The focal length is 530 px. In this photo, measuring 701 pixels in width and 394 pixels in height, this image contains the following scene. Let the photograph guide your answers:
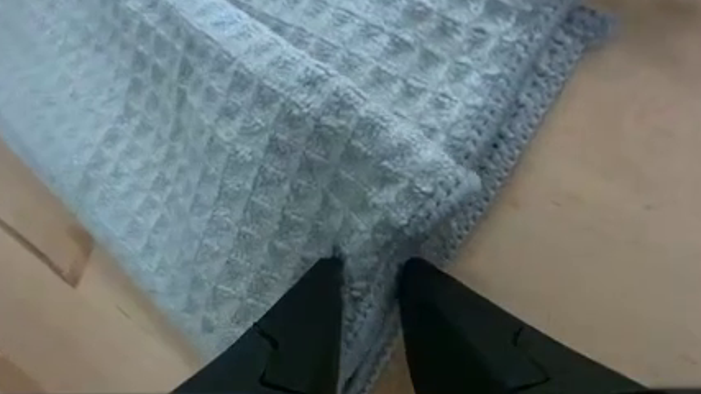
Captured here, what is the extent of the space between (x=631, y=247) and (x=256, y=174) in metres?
0.074

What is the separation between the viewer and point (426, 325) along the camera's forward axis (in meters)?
0.091

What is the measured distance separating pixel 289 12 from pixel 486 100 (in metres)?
0.050

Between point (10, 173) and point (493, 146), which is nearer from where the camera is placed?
point (493, 146)

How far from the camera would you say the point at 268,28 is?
125 millimetres

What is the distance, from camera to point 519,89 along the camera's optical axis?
0.344 ft

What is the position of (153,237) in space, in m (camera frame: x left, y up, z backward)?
(0.049, -0.010, -0.130)

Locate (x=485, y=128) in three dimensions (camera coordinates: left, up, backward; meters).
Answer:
(-0.026, 0.013, -0.104)

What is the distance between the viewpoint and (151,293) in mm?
132

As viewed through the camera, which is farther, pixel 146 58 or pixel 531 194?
pixel 146 58

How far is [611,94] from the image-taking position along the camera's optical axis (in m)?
0.103

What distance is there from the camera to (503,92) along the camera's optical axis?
104 mm

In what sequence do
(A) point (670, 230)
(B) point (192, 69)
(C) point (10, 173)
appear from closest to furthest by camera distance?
(A) point (670, 230) → (B) point (192, 69) → (C) point (10, 173)

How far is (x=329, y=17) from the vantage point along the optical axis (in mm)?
119

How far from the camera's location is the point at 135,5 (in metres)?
0.130

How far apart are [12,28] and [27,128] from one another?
3.3 centimetres

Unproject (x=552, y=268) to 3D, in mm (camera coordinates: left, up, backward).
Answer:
(-39, -14, -105)

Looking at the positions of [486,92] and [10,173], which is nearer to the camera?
[486,92]

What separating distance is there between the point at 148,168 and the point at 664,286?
114 mm

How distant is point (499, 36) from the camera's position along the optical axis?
0.105 metres

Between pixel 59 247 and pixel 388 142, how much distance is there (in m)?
0.110

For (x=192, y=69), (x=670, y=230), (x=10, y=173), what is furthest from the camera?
(x=10, y=173)
